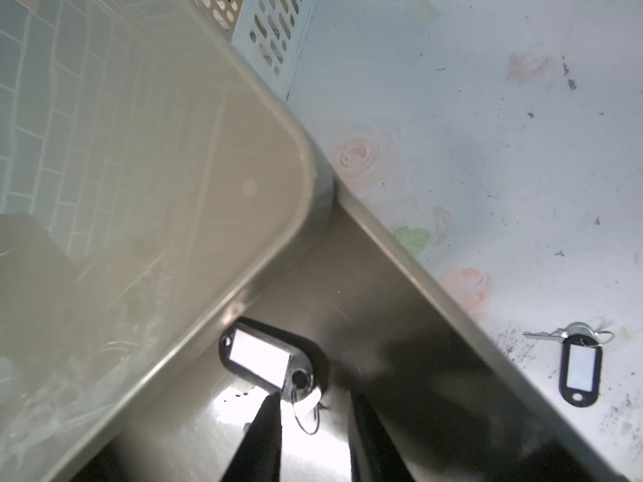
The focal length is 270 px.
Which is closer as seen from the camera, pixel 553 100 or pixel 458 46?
pixel 553 100

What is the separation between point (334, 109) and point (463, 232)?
0.548 ft

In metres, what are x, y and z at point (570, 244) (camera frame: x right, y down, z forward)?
(0.189, 0.003, 0.217)

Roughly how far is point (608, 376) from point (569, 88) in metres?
0.204

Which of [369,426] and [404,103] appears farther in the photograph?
[404,103]

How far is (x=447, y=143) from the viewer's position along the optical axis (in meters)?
0.249

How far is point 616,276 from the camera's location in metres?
0.207

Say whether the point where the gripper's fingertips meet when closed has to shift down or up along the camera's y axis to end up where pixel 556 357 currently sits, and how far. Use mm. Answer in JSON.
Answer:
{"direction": "down", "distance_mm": 29}

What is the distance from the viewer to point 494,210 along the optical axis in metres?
0.234

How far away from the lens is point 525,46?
0.239 meters

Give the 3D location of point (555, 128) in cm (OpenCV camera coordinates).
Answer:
(18.4, -8.3, 22.7)

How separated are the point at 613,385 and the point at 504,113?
0.207 metres

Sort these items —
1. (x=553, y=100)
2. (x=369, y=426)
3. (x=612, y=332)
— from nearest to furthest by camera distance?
(x=369, y=426) < (x=612, y=332) < (x=553, y=100)

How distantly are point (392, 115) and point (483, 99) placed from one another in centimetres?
7.4

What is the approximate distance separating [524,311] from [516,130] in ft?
0.451

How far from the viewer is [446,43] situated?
0.258 meters

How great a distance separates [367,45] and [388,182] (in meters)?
0.134

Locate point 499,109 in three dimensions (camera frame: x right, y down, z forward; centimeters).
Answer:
(14.9, -10.3, 24.0)

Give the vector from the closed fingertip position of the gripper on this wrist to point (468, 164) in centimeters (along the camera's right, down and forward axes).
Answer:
(13.0, -11.5, 14.9)

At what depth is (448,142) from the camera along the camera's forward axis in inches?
9.81

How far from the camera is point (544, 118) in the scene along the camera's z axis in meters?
0.230

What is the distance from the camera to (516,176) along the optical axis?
0.760ft

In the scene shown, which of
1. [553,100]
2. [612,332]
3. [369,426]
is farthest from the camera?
[553,100]

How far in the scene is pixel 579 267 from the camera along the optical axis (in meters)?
0.214

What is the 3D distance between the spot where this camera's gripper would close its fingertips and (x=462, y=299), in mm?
187

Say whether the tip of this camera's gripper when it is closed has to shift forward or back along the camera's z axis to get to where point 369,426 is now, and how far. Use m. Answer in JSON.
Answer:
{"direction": "back", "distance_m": 0.018}

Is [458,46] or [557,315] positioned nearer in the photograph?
[557,315]
